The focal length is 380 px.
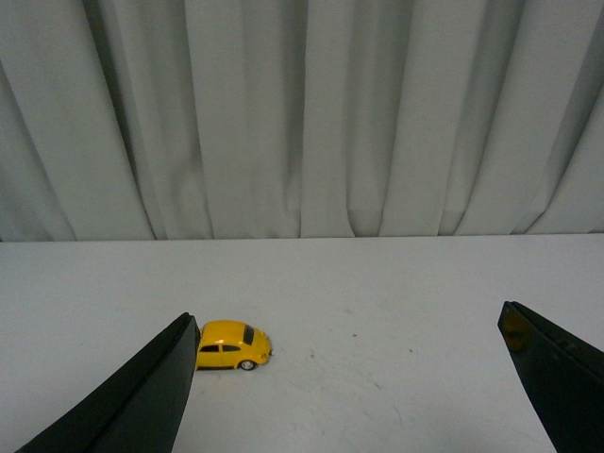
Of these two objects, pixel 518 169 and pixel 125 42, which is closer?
pixel 125 42

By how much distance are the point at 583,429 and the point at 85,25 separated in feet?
1.834

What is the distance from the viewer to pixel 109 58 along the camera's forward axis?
467mm

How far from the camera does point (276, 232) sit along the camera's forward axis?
603mm

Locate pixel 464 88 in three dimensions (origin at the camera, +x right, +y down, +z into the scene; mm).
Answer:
(206, -182, 474)

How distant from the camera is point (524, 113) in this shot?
49.0 centimetres

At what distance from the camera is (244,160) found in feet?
1.736

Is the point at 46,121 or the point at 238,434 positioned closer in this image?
the point at 238,434

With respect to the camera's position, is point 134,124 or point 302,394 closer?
point 302,394

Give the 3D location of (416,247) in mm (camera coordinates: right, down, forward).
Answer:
(188, 28, 619)

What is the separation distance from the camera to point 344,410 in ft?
1.174

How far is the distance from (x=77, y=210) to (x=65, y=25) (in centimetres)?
26.7

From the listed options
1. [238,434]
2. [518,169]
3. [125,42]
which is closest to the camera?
[238,434]

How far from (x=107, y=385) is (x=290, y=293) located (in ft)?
1.482

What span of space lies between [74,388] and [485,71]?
0.615 meters

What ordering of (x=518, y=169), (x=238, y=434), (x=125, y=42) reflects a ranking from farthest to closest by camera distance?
(x=518, y=169)
(x=125, y=42)
(x=238, y=434)

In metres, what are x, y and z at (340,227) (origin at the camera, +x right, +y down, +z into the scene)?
(0.060, -0.005, 0.596)

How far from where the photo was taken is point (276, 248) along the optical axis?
62.6cm

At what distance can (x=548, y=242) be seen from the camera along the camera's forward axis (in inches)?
24.40

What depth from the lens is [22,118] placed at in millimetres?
502

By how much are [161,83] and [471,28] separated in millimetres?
389

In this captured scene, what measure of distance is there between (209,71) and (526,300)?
50.2 cm

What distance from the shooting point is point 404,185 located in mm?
553
